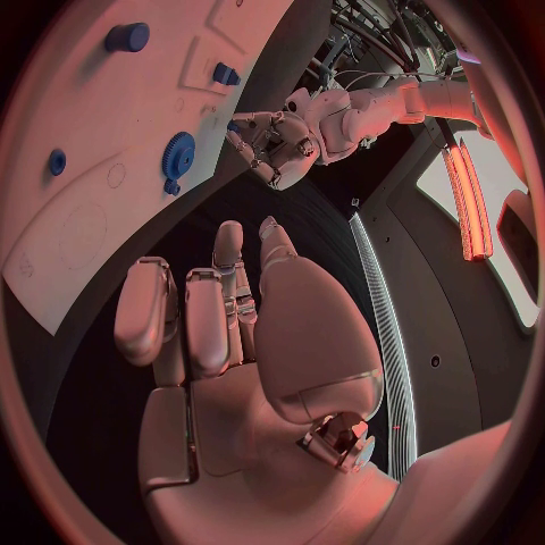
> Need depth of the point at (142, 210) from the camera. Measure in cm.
roughly 16.2 cm
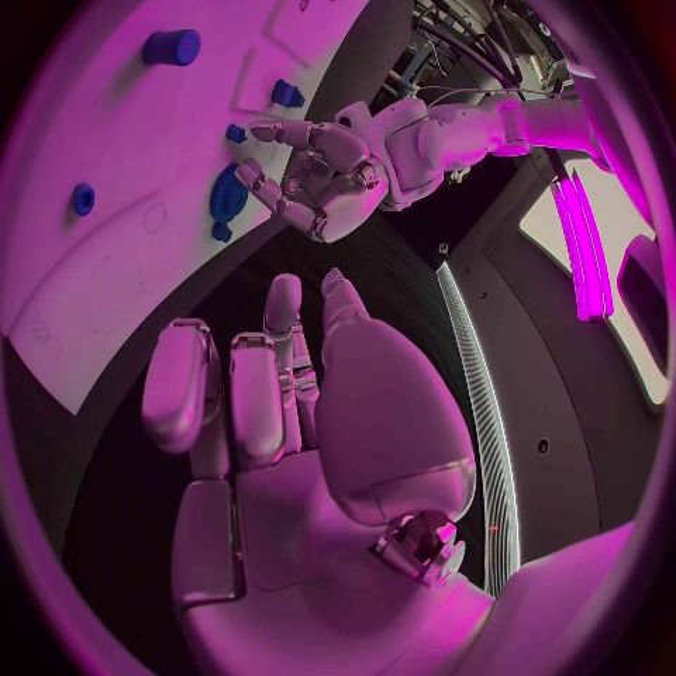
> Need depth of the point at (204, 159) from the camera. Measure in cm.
roughly 12.5 cm
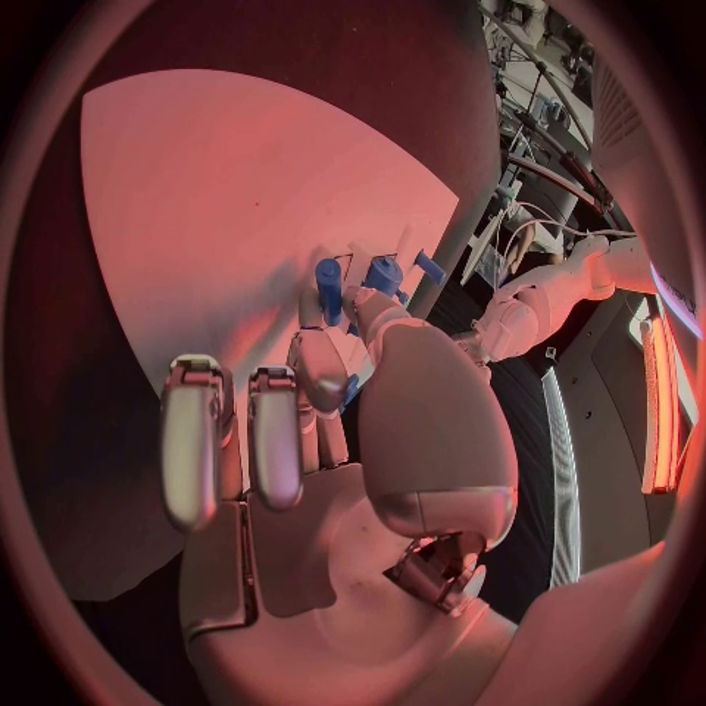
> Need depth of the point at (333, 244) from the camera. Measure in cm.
roughly 12.4 cm
